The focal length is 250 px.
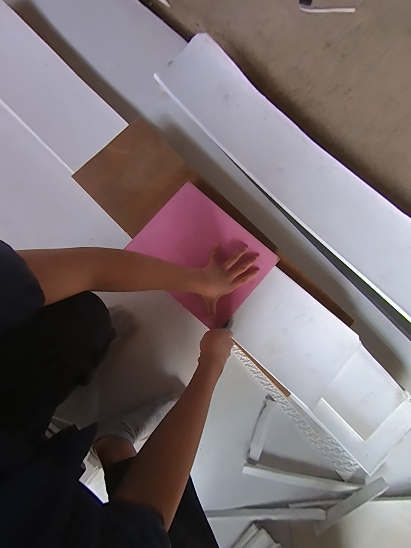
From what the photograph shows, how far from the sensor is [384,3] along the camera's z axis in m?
0.896

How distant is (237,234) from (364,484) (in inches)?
23.46

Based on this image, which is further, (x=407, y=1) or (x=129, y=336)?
(x=407, y=1)

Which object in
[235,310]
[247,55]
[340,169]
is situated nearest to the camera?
[235,310]

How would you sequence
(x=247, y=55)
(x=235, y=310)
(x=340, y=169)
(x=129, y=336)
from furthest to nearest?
(x=247, y=55) → (x=340, y=169) → (x=129, y=336) → (x=235, y=310)

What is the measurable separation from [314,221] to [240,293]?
29.3cm

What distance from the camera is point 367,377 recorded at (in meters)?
0.522

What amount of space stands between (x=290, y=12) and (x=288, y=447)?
4.396 feet

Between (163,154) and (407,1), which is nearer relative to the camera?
(163,154)

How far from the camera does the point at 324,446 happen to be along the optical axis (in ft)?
1.816

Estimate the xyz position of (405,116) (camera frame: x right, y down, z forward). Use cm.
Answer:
(65.0, -51.1, 82.5)

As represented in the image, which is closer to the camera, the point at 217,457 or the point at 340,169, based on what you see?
the point at 217,457

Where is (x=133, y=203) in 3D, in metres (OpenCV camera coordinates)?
(-0.172, -0.168, 0.604)

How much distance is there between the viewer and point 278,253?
57.9cm

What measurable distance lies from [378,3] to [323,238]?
956 millimetres

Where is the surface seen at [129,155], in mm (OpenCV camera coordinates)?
(-183, -284, 611)

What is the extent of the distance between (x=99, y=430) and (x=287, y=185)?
70.5cm

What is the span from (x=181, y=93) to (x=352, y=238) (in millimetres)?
573

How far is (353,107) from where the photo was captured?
32.31 inches

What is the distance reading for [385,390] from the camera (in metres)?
0.523

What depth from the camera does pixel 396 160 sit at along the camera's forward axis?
797 millimetres

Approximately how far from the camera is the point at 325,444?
0.554 meters

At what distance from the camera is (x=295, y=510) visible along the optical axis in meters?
0.528
